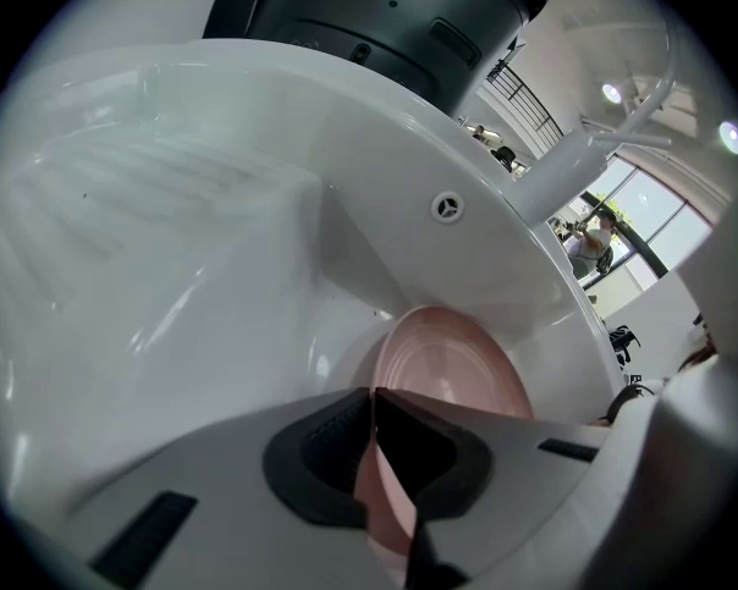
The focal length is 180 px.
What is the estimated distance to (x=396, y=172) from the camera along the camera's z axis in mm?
125

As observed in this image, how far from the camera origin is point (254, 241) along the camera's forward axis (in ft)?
0.297

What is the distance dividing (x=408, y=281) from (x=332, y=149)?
139 mm

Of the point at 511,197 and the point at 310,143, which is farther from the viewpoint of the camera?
the point at 511,197

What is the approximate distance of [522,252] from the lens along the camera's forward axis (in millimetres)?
163

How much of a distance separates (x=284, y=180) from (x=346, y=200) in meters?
0.051

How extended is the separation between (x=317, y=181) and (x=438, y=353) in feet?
0.663

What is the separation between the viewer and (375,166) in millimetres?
123

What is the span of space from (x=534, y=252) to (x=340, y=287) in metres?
0.219

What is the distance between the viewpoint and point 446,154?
11.5cm

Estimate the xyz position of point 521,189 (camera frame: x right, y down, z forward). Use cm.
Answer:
(16.1, -11.2, 14.6)

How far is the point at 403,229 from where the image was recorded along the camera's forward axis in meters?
0.156

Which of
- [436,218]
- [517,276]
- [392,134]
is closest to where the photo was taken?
[392,134]

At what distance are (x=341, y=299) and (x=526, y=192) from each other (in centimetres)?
22.2

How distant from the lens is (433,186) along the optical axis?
0.430ft

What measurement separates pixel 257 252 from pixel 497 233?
201 millimetres

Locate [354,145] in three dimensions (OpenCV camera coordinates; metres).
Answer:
(-0.010, -0.108, 0.112)

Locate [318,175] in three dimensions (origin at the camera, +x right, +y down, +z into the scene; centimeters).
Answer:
(-3.9, -9.2, 12.4)

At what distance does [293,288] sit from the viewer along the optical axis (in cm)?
12.7

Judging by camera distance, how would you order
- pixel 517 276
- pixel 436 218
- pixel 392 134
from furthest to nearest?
pixel 517 276 > pixel 436 218 > pixel 392 134

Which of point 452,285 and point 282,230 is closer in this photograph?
point 282,230

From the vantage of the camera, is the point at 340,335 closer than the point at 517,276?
Yes

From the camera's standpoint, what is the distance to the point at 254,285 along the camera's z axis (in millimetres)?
96
